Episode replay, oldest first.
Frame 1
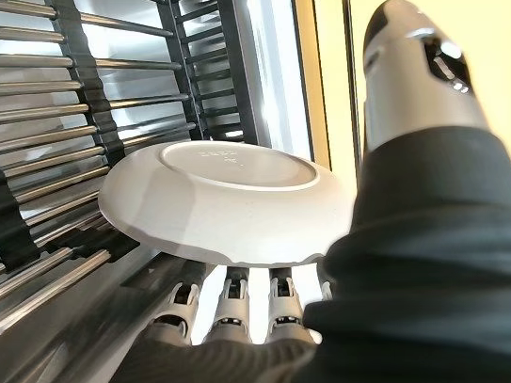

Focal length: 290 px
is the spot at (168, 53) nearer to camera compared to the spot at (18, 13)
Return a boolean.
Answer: false
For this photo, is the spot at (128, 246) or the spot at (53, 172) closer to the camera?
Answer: the spot at (128, 246)
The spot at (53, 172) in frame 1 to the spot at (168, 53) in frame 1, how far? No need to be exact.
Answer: ~0.17 m
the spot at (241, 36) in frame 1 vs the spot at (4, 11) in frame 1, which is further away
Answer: the spot at (241, 36) in frame 1
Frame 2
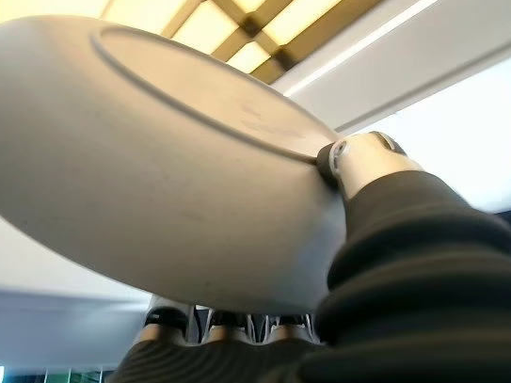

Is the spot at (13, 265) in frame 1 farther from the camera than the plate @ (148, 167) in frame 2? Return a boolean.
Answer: true
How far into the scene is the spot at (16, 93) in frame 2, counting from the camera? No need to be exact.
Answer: ~0.09 m
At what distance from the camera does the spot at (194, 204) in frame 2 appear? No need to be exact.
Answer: ~0.09 m
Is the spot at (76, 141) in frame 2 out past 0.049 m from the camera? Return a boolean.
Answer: true
